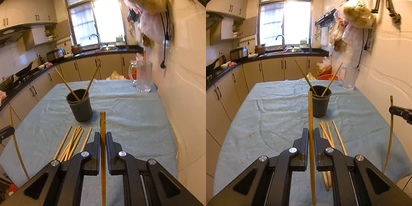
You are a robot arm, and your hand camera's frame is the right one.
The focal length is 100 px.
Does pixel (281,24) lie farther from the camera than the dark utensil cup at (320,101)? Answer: yes
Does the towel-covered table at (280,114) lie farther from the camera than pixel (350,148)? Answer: yes
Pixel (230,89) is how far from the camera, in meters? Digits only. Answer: 0.981
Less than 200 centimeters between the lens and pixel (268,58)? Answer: yes
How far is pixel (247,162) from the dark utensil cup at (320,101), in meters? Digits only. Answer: 0.311
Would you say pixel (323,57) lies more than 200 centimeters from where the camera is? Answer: no
